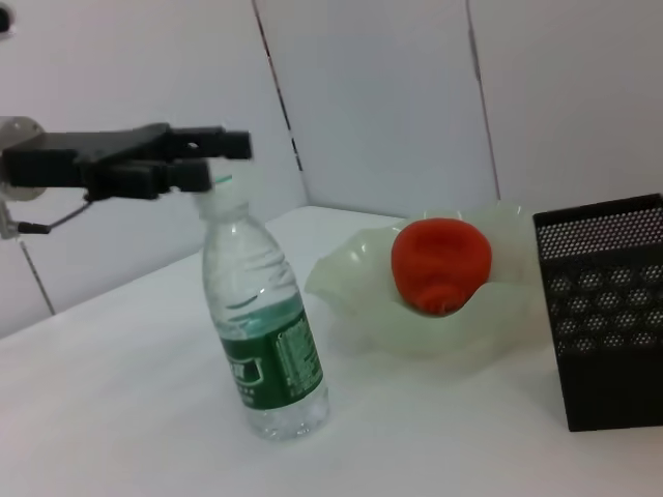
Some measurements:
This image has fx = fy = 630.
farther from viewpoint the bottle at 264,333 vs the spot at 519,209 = spot at 519,209
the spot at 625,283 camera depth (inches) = 12.6
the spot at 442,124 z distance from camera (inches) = 26.9
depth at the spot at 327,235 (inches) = 32.5
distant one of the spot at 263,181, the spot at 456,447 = spot at 263,181
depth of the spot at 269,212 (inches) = 38.3
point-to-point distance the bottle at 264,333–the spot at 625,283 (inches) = 8.2
